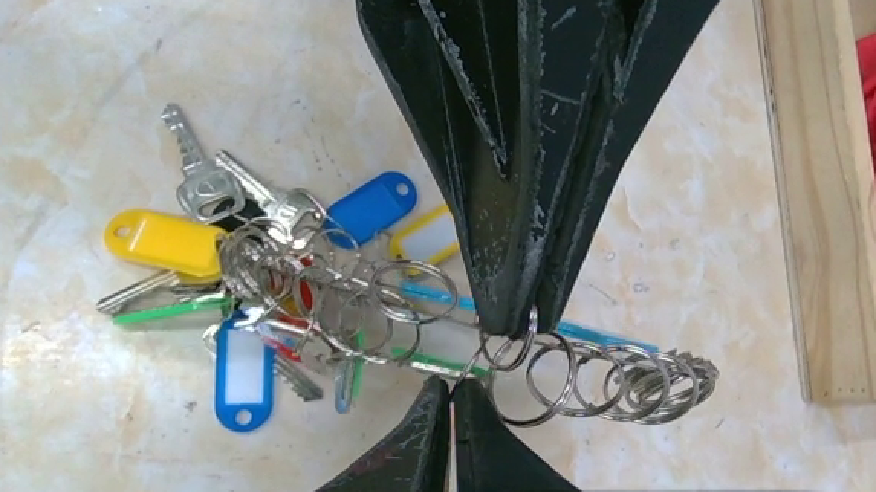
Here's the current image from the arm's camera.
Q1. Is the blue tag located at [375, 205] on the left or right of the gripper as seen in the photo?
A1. left

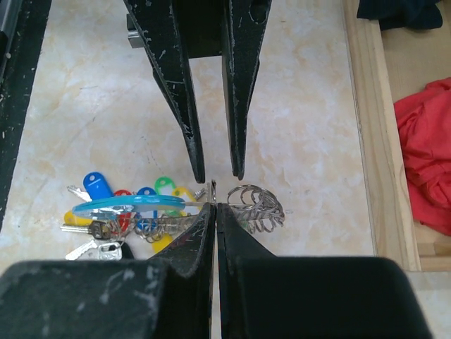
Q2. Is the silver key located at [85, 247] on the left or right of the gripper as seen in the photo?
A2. left

